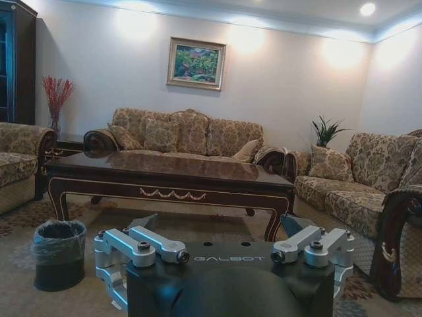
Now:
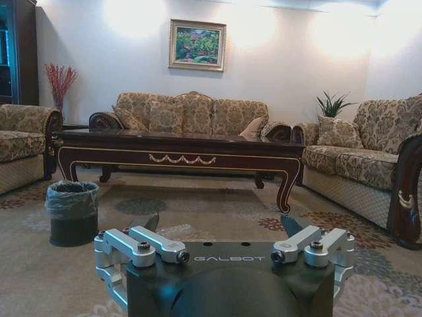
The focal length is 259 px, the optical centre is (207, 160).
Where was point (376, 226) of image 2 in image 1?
[360, 270]
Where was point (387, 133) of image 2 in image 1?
[377, 169]
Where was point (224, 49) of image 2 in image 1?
[223, 68]
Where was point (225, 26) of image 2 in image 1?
[224, 46]
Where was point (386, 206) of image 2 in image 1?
[370, 253]
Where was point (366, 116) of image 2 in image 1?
[358, 148]
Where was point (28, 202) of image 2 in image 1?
[16, 229]
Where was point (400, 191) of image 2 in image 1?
[384, 243]
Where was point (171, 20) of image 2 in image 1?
[171, 38]
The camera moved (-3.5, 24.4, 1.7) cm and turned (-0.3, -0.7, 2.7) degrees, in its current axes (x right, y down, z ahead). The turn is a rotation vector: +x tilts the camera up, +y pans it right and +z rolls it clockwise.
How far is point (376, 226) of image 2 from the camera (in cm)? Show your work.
In image 1: (360, 270)
Lens distortion: small
Corrected for the turn = (360, 270) rotated by (0.3, 0.7, -2.7) degrees = (369, 262)
Parallax in y = 262 − 226 = 36 px
Pixels from centre = 262 − 160 = 102 px
Depth = (focal length × move down − pixels from centre × move ahead) / parallax = (259 × 24.4 − 102 × 1.7) / 36 = (6319.6 − 173.4) / 36 = 6146.2 / 36 = 170.7 cm
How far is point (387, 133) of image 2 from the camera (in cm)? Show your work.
In image 1: (377, 169)
Lens distortion: small
Corrected for the turn = (377, 169) rotated by (0.3, 0.7, -2.7) degrees = (382, 160)
Parallax in y = 160 − 133 = 27 px
Pixels from centre = 160 − 160 = 0 px
Depth = (focal length × move down − pixels from centre × move ahead) / parallax = (259 × 24.4 − 0 × 1.7) / 27 = (6319.6 − 0) / 27 = 6319.6 / 27 = 234.1 cm
